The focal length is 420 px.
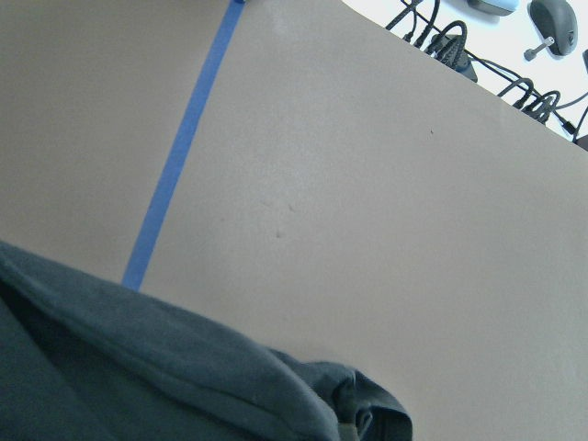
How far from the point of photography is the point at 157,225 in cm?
23.4

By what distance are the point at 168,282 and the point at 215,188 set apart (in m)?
0.062

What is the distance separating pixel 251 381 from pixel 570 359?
0.292 meters

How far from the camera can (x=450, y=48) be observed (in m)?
0.467

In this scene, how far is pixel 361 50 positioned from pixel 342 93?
0.051 m

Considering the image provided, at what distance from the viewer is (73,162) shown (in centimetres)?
22.4

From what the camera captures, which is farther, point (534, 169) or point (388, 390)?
point (534, 169)

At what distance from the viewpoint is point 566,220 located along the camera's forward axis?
409mm

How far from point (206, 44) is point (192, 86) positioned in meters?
0.036

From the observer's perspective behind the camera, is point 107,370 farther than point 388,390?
No

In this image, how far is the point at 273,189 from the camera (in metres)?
0.273

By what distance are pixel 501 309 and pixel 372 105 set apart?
190mm

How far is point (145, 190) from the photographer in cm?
23.7

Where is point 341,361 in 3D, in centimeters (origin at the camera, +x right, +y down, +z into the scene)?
(2.8, 8.7, 26.0)

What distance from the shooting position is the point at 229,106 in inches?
10.89

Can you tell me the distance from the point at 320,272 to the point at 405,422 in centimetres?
10.2

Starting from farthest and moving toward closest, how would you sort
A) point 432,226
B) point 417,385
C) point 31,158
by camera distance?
point 432,226 → point 417,385 → point 31,158

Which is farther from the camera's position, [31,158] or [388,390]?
[388,390]

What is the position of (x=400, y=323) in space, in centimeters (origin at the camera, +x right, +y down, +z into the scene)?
(7.1, 7.1, 28.7)

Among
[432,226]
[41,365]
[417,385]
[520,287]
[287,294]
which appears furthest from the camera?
[520,287]

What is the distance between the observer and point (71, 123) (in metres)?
0.229

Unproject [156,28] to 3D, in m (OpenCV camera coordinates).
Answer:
(-0.088, -0.121, 0.269)

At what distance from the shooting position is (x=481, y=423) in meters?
0.294
